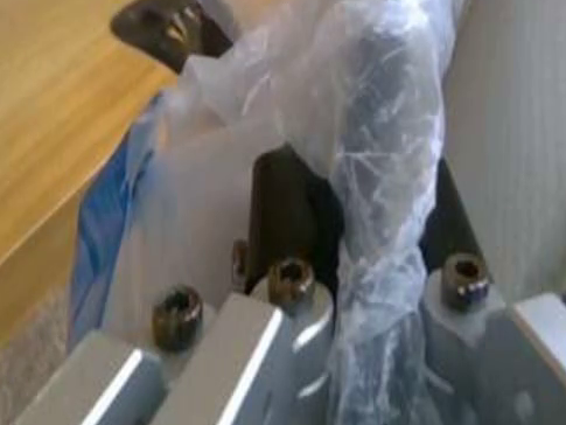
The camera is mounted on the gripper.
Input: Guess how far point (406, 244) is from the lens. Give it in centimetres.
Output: Around 10.5 cm.
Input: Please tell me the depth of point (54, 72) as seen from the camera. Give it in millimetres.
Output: About 385 mm.
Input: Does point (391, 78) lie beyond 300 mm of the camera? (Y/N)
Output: N
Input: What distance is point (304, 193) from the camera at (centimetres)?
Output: It's about 11.7 cm away.
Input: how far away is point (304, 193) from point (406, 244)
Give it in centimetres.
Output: Straight line: 2.4 cm.
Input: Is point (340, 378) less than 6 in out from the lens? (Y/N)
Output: Y
